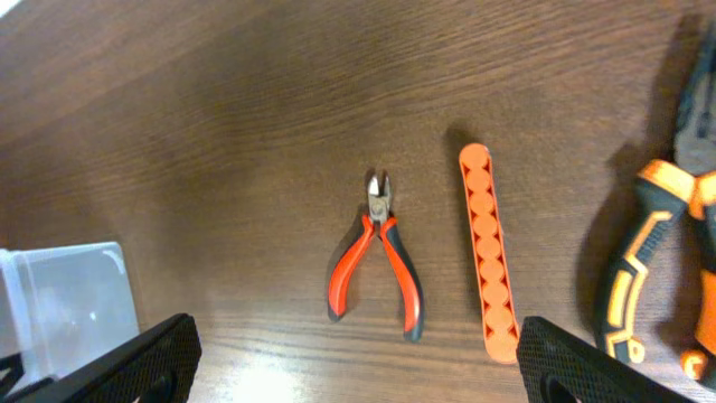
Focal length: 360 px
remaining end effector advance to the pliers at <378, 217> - 14 centimeters
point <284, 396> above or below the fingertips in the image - below
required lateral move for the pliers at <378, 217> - right
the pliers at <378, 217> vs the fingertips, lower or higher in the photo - higher
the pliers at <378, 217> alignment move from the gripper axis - 1 centimeter right / 4 centimeters down
